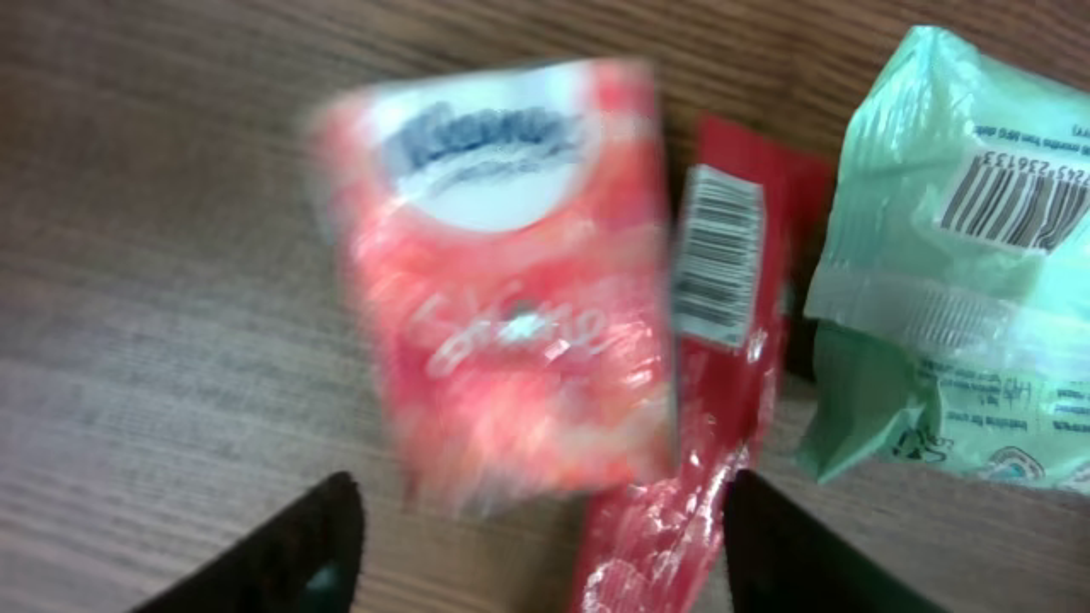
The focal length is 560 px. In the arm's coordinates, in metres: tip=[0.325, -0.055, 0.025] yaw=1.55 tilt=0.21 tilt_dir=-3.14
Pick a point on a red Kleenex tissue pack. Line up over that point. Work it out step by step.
Red Kleenex tissue pack: at (494, 172)
Going straight down, the gripper lands at: (543, 410)
Error right in the image: about -0.008 m
Error up in the image: about 0.055 m
Image right, in the arm's axes = (cos(yaw), sin(yaw)) = (cos(1.55), sin(1.55)) = (0.021, 1.000)
Image up, in the arm's axes = (-sin(yaw), cos(yaw)) = (-1.000, 0.021)
Move = error right * image right + error up * image up = -0.008 * (0.021, 1.000) + 0.055 * (-1.000, 0.021) = (-0.055, -0.007) m
Target = tip + move = (0.325, -0.055) + (-0.055, -0.007) = (0.270, -0.062) m
Distance to move = sqrt((-0.055)^2 + (-0.007)^2) = 0.055 m
Lined up to begin with (within 0.02 m)? 0.055 >= 0.02, so no
